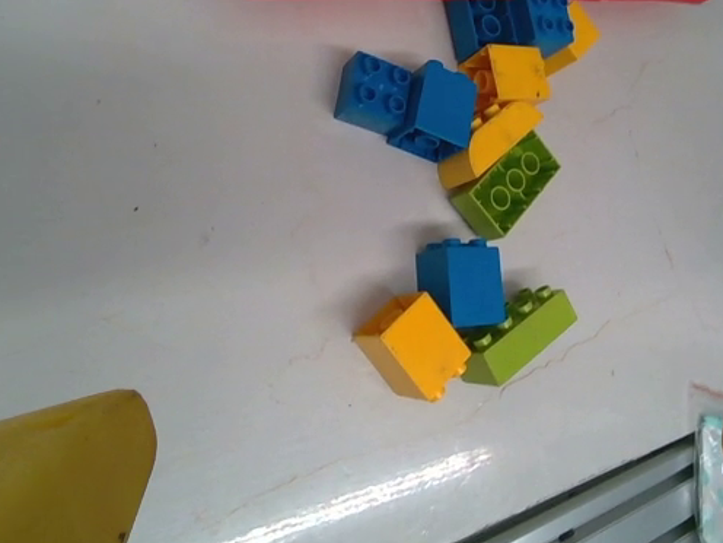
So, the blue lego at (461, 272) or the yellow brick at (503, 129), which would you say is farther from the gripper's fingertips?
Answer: The yellow brick.
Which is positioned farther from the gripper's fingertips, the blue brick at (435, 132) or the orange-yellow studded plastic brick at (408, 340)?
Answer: The blue brick.
